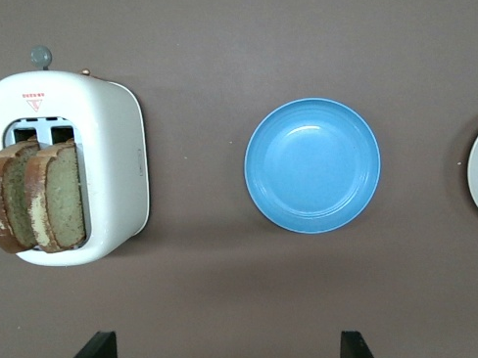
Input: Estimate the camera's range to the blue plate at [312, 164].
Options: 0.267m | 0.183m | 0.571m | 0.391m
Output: 0.571m
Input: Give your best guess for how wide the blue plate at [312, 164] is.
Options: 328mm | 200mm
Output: 200mm
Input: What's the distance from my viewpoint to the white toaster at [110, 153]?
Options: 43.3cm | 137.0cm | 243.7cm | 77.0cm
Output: 43.3cm
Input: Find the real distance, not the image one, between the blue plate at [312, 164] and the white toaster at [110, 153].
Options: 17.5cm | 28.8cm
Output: 28.8cm
